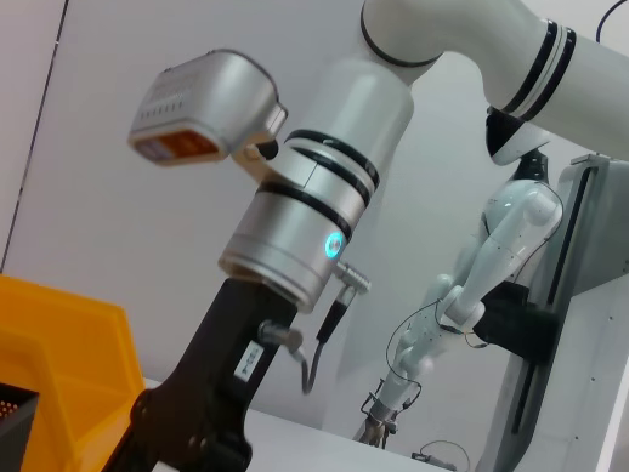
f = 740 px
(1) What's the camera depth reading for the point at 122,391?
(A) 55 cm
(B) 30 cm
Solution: A
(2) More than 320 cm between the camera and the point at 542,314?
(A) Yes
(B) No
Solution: B
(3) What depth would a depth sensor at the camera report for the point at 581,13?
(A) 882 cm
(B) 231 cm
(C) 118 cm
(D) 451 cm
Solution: B
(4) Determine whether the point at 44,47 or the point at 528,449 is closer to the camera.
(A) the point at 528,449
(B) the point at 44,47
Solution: B
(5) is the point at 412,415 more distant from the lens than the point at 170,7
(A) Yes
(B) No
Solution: A
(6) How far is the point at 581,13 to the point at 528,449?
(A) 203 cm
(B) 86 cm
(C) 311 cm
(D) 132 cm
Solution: D
